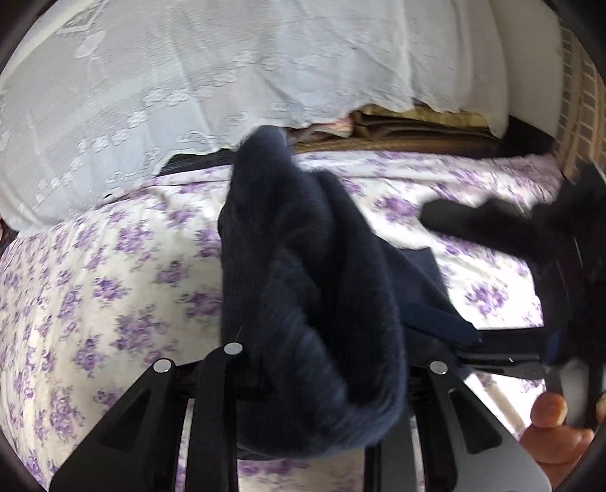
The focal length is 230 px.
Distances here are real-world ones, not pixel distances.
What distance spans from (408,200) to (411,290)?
0.155 m

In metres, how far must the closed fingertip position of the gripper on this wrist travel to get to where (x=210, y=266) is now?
0.183

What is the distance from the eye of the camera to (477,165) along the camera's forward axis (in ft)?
1.125

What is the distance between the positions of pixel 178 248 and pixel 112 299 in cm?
12.3

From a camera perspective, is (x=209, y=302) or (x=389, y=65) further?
(x=389, y=65)

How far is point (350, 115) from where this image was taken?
1.556 feet

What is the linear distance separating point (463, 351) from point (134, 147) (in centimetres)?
65.3

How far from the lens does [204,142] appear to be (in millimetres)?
459

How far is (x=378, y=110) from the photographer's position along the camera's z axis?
1.431ft

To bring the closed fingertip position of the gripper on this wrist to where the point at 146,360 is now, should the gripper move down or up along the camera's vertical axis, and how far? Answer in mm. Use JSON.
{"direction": "down", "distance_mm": 81}

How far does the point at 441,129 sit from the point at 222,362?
0.667m

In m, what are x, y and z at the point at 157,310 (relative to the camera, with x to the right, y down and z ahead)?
(-0.167, 0.073, 0.229)

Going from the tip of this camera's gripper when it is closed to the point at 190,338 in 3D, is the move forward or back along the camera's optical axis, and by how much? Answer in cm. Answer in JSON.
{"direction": "forward", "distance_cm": 7.4}

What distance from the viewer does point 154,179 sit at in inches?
15.71

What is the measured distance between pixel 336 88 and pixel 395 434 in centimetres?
52.1

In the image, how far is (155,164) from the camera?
1.499 feet

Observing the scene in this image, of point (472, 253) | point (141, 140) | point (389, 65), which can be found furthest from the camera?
point (141, 140)

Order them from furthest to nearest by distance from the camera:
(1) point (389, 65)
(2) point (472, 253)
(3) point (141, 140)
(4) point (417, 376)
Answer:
1. (3) point (141, 140)
2. (1) point (389, 65)
3. (2) point (472, 253)
4. (4) point (417, 376)

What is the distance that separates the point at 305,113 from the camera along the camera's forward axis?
1.407 ft

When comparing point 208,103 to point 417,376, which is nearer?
point 417,376

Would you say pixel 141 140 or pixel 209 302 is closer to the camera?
pixel 209 302

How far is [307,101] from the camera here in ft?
1.350

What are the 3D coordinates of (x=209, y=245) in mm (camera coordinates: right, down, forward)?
(-122, -5, 298)

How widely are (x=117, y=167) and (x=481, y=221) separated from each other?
0.660 m

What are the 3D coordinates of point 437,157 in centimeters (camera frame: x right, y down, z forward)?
(27.5, -18.3, 38.2)

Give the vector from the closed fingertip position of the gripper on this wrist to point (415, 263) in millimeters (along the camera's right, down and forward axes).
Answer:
(126, -19, 101)

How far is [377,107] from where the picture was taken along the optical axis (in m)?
0.429
